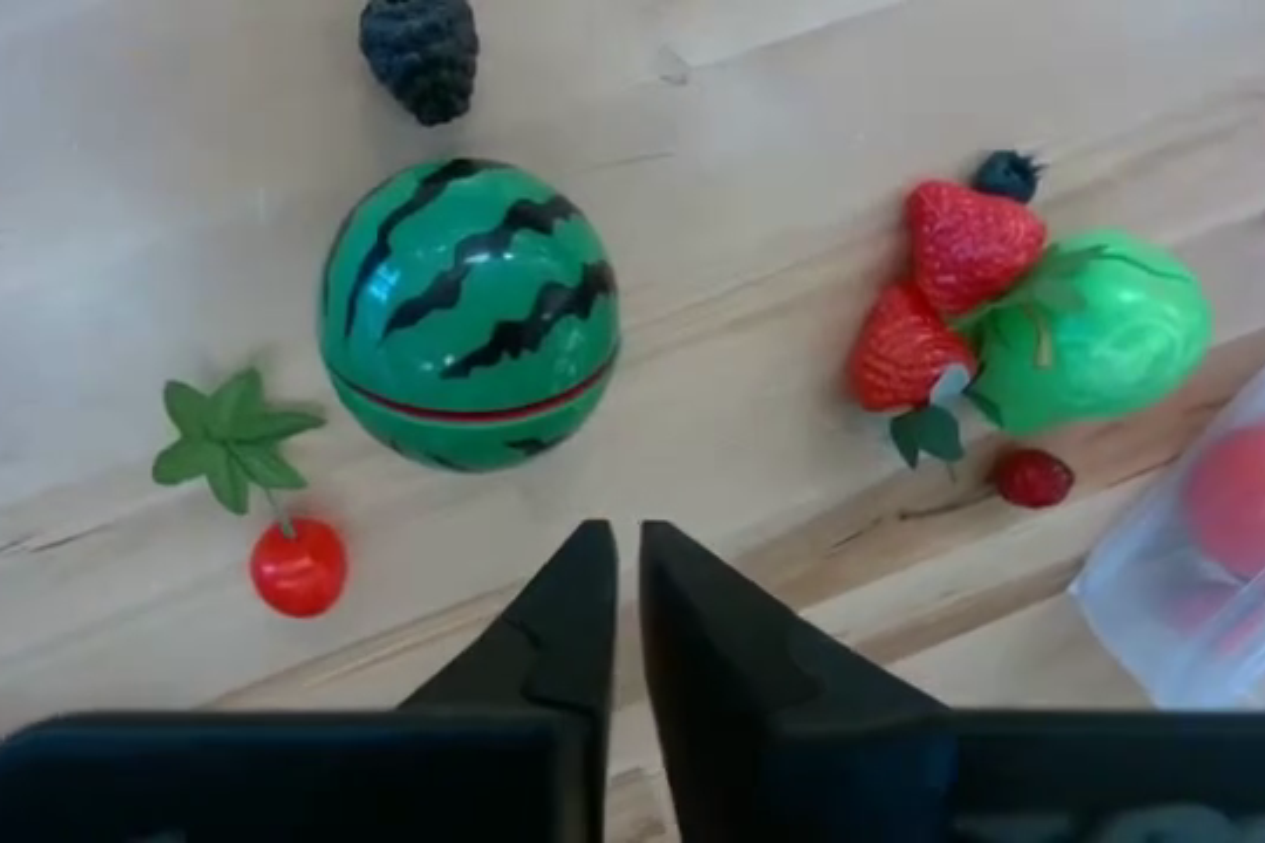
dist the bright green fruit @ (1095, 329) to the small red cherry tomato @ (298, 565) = 8 inches
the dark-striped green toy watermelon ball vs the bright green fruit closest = the dark-striped green toy watermelon ball
